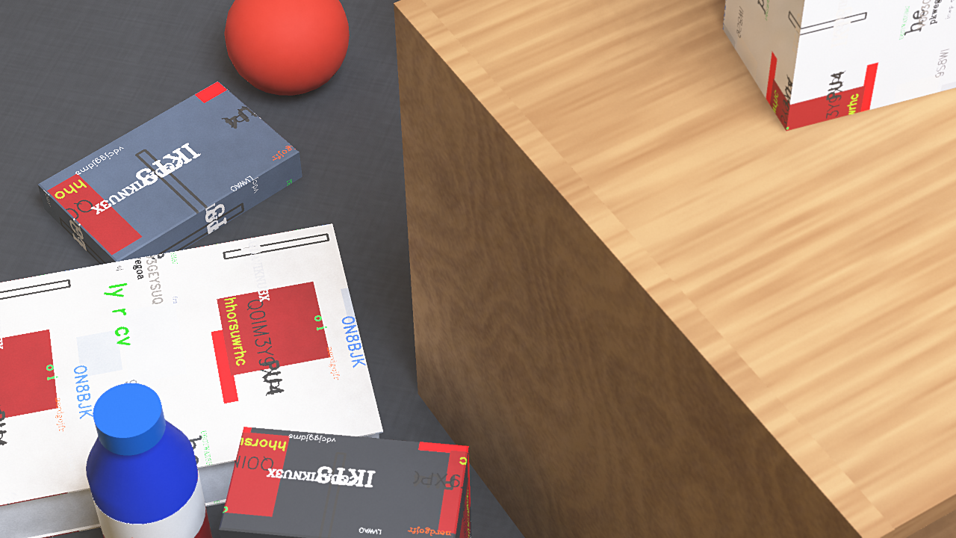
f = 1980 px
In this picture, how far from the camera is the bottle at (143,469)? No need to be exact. The camera sees the bottle at (143,469) at a depth of 87 cm.
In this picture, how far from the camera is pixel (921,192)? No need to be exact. The camera sees pixel (921,192) at a depth of 75 cm.
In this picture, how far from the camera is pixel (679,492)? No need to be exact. The camera sees pixel (679,492) at a depth of 77 cm.
